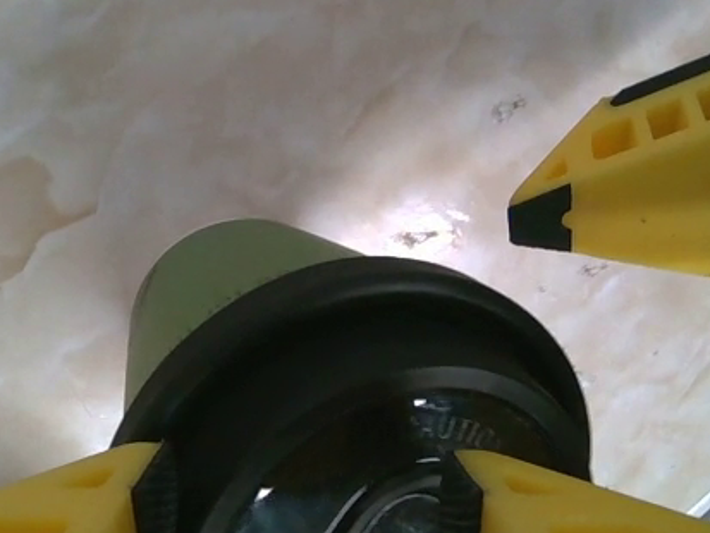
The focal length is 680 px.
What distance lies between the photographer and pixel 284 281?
0.104 m

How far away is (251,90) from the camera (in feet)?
0.648

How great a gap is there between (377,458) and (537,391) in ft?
0.089

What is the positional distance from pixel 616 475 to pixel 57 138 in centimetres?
25.9

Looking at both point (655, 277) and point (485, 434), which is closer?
point (485, 434)

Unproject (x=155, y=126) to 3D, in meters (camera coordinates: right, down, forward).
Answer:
(-0.057, -0.040, 0.190)

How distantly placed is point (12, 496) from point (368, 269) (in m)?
0.056

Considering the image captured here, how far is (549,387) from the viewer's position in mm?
121

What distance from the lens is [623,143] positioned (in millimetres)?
166

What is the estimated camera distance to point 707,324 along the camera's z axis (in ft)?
0.973

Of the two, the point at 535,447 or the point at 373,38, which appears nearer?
the point at 535,447

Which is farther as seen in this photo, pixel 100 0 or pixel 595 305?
pixel 595 305

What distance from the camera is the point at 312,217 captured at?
0.708 feet

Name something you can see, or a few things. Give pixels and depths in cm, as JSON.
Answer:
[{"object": "takeout coffee", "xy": [351, 332], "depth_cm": 10.0}]

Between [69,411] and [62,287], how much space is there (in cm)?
4.0

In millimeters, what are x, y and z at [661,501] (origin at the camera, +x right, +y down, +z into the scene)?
(136, 104, 315)

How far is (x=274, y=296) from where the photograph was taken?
101 millimetres

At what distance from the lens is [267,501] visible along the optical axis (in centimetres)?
9.1
